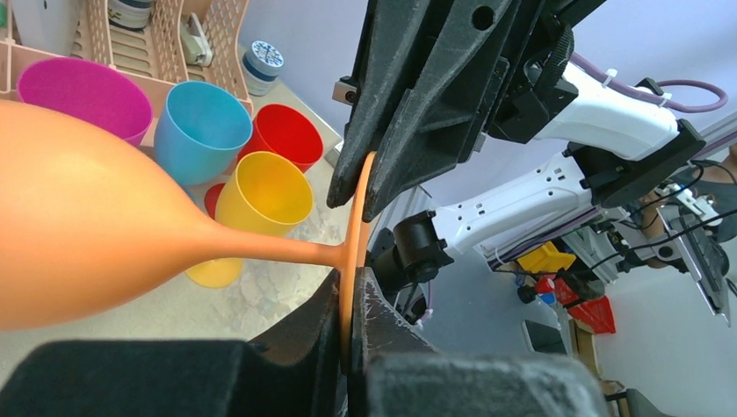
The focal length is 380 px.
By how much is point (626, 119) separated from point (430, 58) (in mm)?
306

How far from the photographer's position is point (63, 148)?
109 mm

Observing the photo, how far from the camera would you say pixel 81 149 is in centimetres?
11.2

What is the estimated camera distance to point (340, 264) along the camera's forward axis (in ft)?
0.425

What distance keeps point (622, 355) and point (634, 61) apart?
265.7 cm

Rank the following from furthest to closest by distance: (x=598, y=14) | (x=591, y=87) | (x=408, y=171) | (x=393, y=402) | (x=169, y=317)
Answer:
(x=598, y=14)
(x=169, y=317)
(x=591, y=87)
(x=408, y=171)
(x=393, y=402)

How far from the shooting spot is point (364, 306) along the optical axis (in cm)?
10.2

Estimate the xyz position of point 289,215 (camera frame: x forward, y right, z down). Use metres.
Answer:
(0.400, -0.083, 0.007)

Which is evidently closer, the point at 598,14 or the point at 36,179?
the point at 36,179

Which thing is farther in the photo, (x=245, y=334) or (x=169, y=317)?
(x=245, y=334)

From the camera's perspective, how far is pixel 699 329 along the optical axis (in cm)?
226.4

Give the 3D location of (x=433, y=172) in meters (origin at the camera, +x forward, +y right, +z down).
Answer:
(0.164, 0.028, -0.016)

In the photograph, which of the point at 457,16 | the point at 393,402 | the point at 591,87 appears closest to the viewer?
the point at 393,402

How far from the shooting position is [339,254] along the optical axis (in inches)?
5.10

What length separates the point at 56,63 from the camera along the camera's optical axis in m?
0.292

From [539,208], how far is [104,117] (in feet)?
1.562

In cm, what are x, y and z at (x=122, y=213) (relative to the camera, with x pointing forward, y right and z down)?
(11.2, -7.3, 0.2)

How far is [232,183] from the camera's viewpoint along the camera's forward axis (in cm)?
34.0

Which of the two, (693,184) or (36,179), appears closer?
(36,179)

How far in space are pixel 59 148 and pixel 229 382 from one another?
112mm

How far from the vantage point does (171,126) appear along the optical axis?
33.2 cm

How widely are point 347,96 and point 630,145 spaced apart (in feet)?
1.082

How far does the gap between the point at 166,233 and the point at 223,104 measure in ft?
1.020
